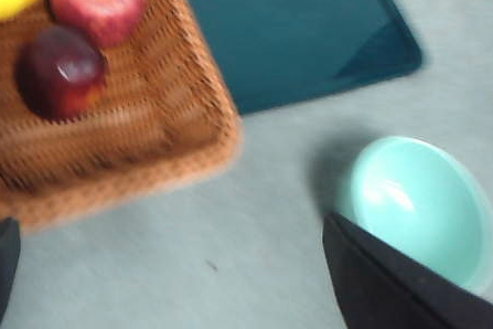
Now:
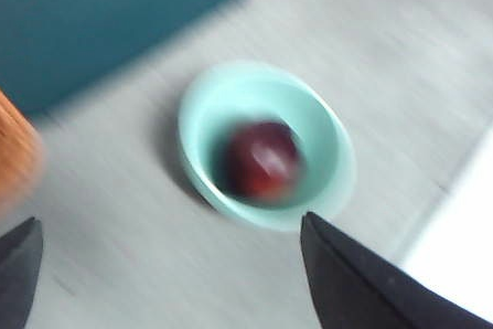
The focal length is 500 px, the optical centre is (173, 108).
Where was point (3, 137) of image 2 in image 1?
[208, 109]
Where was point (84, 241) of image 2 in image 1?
[226, 222]
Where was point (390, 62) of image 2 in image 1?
out of view
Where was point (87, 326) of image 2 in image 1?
[211, 294]
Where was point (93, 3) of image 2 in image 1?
[285, 25]
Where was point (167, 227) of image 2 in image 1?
[295, 241]
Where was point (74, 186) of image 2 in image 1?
[230, 173]
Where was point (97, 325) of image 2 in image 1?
[219, 297]
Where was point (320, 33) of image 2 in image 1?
[473, 126]
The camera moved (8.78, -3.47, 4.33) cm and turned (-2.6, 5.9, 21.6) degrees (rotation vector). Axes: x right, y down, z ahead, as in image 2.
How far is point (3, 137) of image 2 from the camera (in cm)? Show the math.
Same point in image 1: (208, 109)
Lens distortion: small
With the camera's turn undone = (208, 109) rotated by (2.6, -5.9, -21.6) degrees = (151, 83)
Parallax in x = 151 - 3 = 148 px
Pixels from centre = 151 - 173 = -22 px
Depth = (focal length * move right - pixels from centre * move ahead) / parallax = (500 * 8.78 - (-22) * 4.33) / 148 = (4390 - (-95.26)) / 148 = 4485.26 / 148 = 30.3 cm
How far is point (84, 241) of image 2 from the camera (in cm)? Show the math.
Same point in image 1: (226, 222)
Lens distortion: small
With the camera's turn undone = (226, 222) rotated by (2.6, -5.9, -21.6) degrees = (209, 180)
Parallax in x = 209 - 84 = 125 px
Pixels from centre = 209 - 173 = 36 px
Depth = (focal length * move right - pixels from centre * move ahead) / parallax = (500 * 8.78 - 36 * 4.33) / 125 = (4390 - 155.88) / 125 = 4234.12 / 125 = 33.9 cm
